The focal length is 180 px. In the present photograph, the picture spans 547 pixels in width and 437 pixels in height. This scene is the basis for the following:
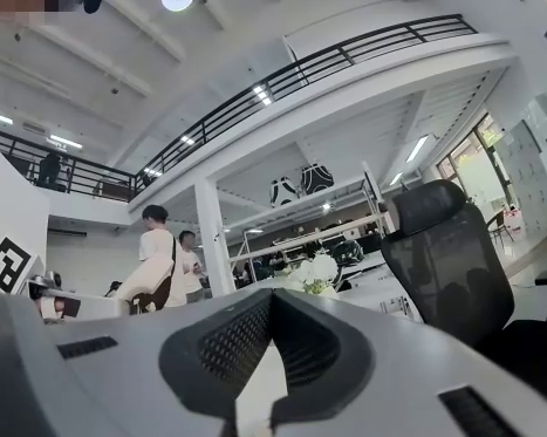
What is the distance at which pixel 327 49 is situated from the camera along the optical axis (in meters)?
1.907

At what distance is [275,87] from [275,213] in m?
2.022

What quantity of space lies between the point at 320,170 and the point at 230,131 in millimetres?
1302

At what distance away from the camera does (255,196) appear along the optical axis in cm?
443.2

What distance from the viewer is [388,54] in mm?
1354

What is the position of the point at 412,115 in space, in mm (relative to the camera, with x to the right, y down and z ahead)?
(2257, -1610, 2108)

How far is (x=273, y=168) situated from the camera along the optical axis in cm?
321.3

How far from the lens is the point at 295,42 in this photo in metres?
2.439

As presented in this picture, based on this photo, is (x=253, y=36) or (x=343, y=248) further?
(x=253, y=36)

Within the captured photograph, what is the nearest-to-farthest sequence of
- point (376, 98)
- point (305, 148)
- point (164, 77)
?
point (376, 98), point (305, 148), point (164, 77)

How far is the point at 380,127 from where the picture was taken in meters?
2.549

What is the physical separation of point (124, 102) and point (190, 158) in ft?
10.660

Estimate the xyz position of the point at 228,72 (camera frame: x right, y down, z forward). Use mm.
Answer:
(-1103, -3533, 3398)

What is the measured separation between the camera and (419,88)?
4.627 feet

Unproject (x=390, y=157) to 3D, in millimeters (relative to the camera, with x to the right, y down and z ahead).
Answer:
(3012, -1512, 3861)

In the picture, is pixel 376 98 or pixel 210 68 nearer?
pixel 376 98

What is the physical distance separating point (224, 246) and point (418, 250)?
2.192 meters

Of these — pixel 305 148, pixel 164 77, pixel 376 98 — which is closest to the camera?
pixel 376 98

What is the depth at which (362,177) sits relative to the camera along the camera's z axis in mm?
1666

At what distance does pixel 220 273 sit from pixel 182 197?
152.2cm

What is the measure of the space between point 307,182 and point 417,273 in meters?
1.607

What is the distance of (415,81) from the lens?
131.2 centimetres
